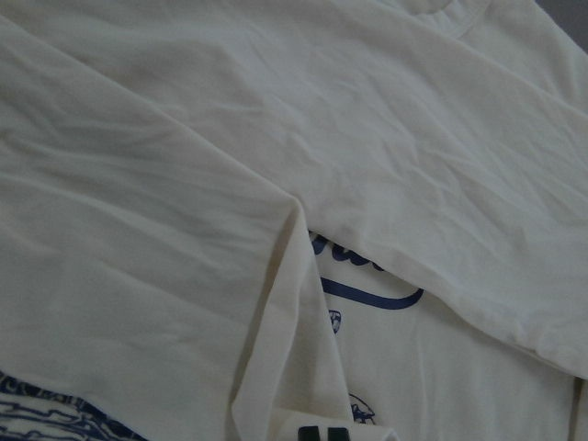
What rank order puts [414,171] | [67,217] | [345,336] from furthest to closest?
[414,171]
[345,336]
[67,217]

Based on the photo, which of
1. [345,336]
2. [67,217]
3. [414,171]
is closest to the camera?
[67,217]

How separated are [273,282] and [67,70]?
122 mm

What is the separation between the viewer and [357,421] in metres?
0.18

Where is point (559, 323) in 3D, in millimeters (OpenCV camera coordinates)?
(133, 50, 213)

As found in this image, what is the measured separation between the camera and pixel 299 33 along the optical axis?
210 mm

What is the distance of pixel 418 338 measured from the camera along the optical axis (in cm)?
19.7

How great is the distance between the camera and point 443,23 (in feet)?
0.77

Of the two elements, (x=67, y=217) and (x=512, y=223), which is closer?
(x=67, y=217)

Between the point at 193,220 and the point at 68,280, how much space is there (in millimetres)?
52

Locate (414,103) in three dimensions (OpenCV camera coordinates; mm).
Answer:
(62, -61, 220)

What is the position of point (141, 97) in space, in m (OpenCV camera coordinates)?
(-0.064, -0.053, 0.180)

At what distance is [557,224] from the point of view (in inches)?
8.98

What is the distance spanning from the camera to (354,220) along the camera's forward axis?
0.20m

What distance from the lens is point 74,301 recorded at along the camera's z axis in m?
0.16

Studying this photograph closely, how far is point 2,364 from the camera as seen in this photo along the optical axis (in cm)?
15.0

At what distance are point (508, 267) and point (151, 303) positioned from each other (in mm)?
171

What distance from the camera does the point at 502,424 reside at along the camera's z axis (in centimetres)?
20.2

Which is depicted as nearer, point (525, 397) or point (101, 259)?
point (101, 259)

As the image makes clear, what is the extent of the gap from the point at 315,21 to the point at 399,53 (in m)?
0.05

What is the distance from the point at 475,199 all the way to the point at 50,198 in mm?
194

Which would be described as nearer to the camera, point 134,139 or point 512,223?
point 134,139

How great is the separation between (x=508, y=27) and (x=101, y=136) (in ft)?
0.75
